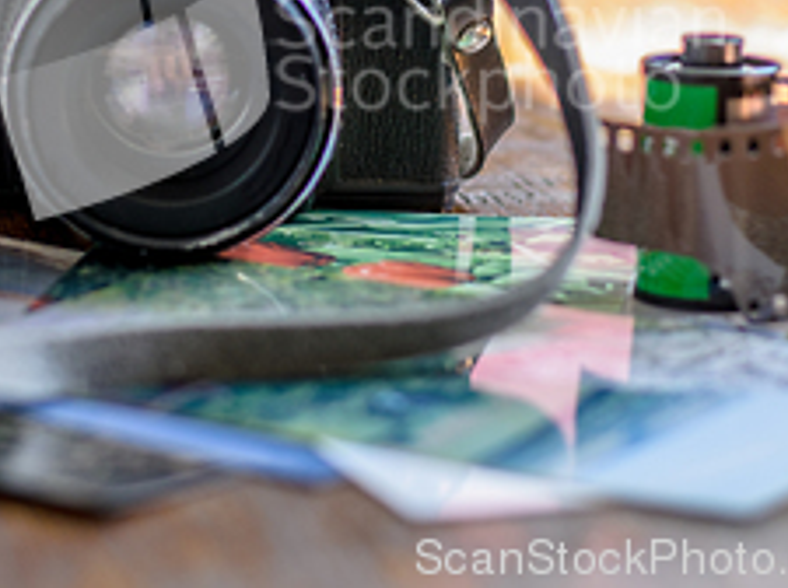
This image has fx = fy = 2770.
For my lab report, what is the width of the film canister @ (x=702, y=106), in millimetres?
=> around 23 mm
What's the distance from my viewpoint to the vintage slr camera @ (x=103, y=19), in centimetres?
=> around 51.1 cm
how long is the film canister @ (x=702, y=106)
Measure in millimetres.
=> around 50 mm
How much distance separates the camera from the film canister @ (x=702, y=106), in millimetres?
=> around 507 mm
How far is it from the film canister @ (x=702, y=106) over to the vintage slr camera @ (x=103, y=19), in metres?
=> around 0.111 m
